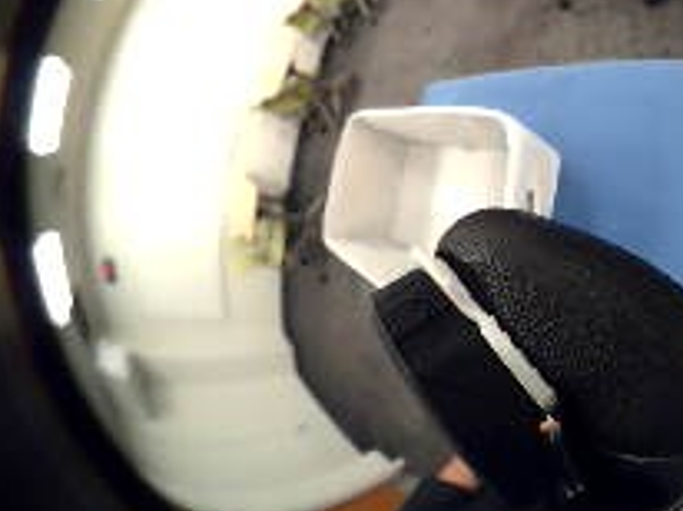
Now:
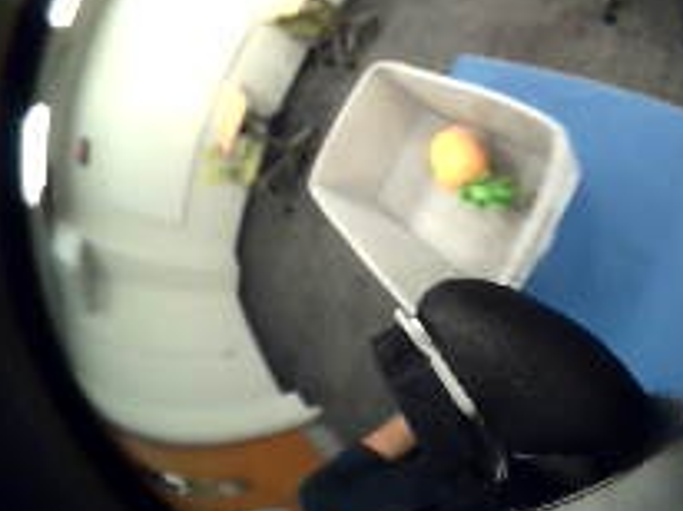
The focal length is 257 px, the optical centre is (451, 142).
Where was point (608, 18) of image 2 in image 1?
[564, 4]
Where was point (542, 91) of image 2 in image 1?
[502, 93]
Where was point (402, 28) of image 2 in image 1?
[380, 77]
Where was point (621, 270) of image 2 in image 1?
[627, 231]
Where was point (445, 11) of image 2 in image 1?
[414, 49]
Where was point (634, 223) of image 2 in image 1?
[624, 183]
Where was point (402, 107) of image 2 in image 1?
[386, 147]
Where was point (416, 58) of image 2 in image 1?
[398, 100]
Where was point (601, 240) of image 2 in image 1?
[597, 209]
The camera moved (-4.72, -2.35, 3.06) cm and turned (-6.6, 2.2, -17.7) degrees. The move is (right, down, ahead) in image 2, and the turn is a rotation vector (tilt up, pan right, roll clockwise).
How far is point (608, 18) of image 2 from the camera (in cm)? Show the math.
Match in image 1: (564, 4)
Lens distortion: too large to triangulate
Depth ~ 114.6 cm
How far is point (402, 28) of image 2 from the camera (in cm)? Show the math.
Match in image 1: (380, 77)
Lens distortion: too large to triangulate
Depth ~ 185.9 cm
